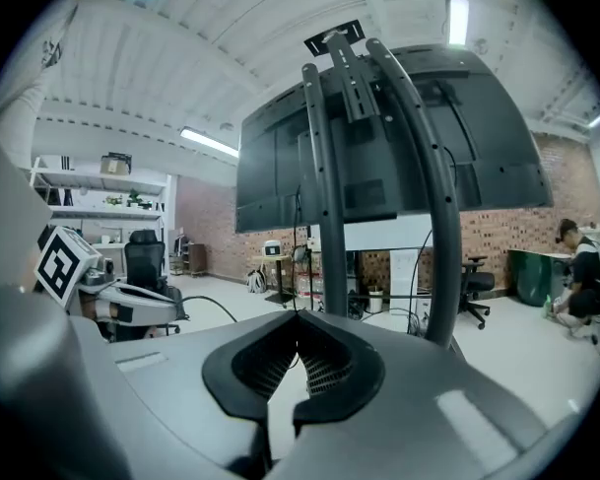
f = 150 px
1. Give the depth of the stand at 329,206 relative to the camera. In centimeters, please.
27.3
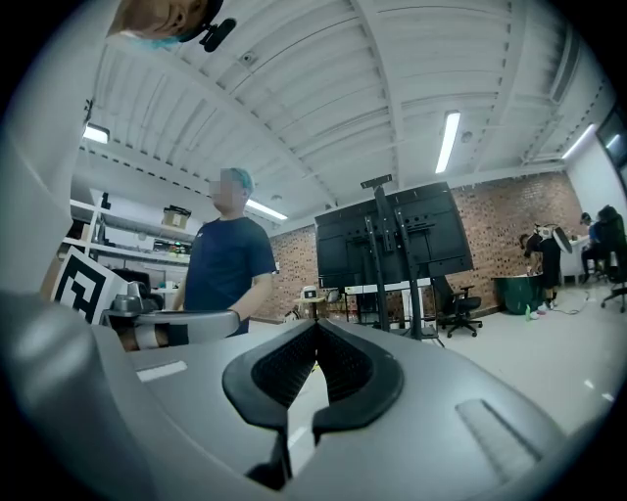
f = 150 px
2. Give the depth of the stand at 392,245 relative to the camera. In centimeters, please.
91.7
